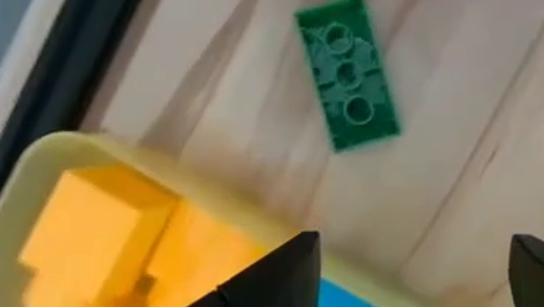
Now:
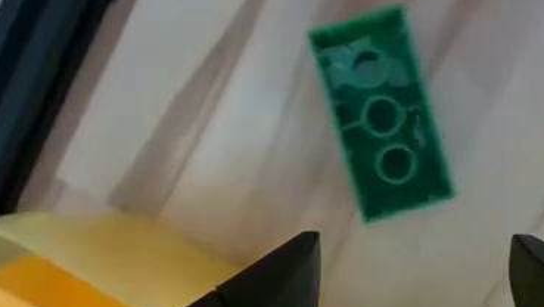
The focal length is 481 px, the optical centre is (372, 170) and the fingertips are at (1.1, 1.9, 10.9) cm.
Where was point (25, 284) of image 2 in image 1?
[105, 178]
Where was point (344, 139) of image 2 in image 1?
[319, 91]
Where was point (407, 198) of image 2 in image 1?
[367, 134]
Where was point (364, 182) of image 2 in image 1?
[335, 122]
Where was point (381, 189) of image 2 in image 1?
[347, 127]
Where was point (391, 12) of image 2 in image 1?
out of view
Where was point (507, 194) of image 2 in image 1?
[445, 136]
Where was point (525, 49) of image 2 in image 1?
[457, 29]
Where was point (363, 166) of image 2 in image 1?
[334, 110]
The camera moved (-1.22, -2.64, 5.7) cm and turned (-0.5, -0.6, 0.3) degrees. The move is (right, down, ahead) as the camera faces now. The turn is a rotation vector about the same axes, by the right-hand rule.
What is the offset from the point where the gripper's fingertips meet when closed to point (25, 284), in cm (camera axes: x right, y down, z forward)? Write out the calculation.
In image 1: (105, 178)
Lens distortion: small
Without the rotation = (105, 178) rotated by (0.5, 0.6, -0.3) degrees = (112, 175)
Disparity in y = 175 - 284 = -109 px
Pixels from centre = 175 - 170 = 5 px
Depth = (focal length × move down - pixels from centre × move ahead) / disparity = (481 × (-2.64) - 5 × 5.7) / (-109) = (-1269.84 - 28.5) / (-109) = -1298.34 / (-109) = 11.9 cm
Right of the camera = (x - centre x) × depth / focal length = (25 - 372) × 11.9 / 481 = -8.6 cm
Down from the camera = (y - centre y) × depth / focal length = (284 - 170) × 11.9 / 481 = 2.8 cm
From the fingertips = (right, down, depth) - fingertips = (-8.6, 2.8, 11.9) - (1.1, 1.9, 10.9) = (-9.7, 0.9, 1.0) cm
Is that point where the fingertips would close? no
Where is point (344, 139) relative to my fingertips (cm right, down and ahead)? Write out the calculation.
In image 1: (319, 91)
Lens distortion: small
Without the rotation = (319, 91) rotated by (0.5, 0.6, -0.3) degrees = (324, 87)
Disparity in y = 87 - 139 = -52 px
Pixels from centre = 87 - 170 = -83 px
Depth = (focal length × move down - pixels from centre × move ahead) / disparity = (481 × (-2.64) - (-83) × 5.7) / (-52) = (-1269.84 - (-473.1)) / (-52) = -796.74 / (-52) = 15.3 cm
Right of the camera = (x - centre x) × depth / focal length = (344 - 372) × 15.3 / 481 = -0.9 cm
Down from the camera = (y - centre y) × depth / focal length = (139 - 170) × 15.3 / 481 = -1.0 cm
From the fingertips = (right, down, depth) - fingertips = (-0.9, -1.0, 15.3) - (1.1, 1.9, 10.9) = (-2.0, -2.9, 4.4) cm
Is that point where the fingertips would close? no
